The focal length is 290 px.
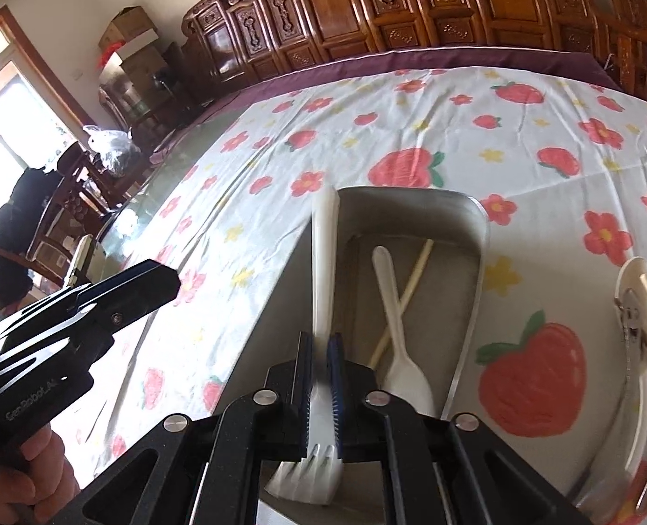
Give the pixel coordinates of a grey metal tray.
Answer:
[472, 283]

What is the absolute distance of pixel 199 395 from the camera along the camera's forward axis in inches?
8.63

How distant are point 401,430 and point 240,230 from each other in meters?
0.303

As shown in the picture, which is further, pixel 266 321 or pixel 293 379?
pixel 266 321

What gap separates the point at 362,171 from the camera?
30.1cm

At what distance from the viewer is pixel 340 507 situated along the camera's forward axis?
0.128 meters

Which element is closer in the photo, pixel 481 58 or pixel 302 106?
pixel 302 106

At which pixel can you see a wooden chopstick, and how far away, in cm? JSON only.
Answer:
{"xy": [407, 295], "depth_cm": 19.6}

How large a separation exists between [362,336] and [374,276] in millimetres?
48

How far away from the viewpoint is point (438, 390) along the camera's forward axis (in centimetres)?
15.5

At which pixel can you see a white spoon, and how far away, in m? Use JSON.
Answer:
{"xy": [393, 316], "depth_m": 0.184}

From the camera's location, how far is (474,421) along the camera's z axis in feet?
0.212

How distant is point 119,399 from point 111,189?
52.19 inches

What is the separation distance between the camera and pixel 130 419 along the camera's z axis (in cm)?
23.1

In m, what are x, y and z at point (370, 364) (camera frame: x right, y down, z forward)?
(0.031, 0.067, 0.179)

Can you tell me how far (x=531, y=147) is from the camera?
0.746ft

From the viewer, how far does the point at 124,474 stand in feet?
0.137

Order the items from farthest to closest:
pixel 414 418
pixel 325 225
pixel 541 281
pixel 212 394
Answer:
pixel 212 394, pixel 541 281, pixel 325 225, pixel 414 418

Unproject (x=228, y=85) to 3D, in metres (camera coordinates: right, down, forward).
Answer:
(-0.541, -1.034, 1.373)

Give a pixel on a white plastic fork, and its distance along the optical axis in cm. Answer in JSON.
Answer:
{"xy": [325, 260], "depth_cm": 12.3}

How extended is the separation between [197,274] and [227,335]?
0.353 feet
